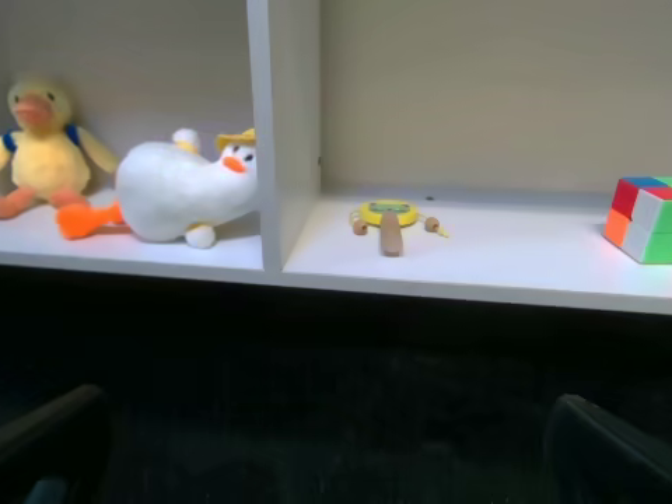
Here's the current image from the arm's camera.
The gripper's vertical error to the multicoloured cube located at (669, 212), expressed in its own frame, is 5 cm down.
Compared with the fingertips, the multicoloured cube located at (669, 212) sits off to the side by 23 cm to the right.
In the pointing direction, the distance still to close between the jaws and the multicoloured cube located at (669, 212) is 22 cm.
